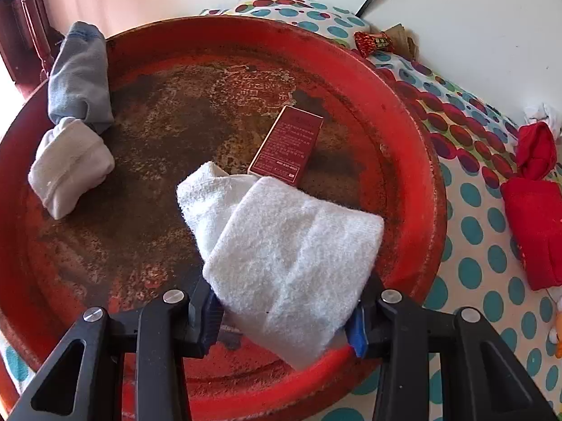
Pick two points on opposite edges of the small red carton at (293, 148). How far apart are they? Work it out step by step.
Real size ≈ 2.9 cm
Endpoints: (265, 136), (310, 155)
Size in the image = √((310 − 265)² + (155 − 136)²) = 49 px
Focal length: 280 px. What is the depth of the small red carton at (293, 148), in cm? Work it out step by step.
Distance = focal length × real size ÷ size in the image = 280 × 2.9 ÷ 49 = 16.6 cm
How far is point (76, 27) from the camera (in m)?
0.16
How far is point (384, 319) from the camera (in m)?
0.07
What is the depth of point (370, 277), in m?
0.09
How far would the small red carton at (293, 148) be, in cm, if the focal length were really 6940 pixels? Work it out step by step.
Distance = focal length × real size ÷ size in the image = 6940 × 2.9 ÷ 49 = 410.7 cm
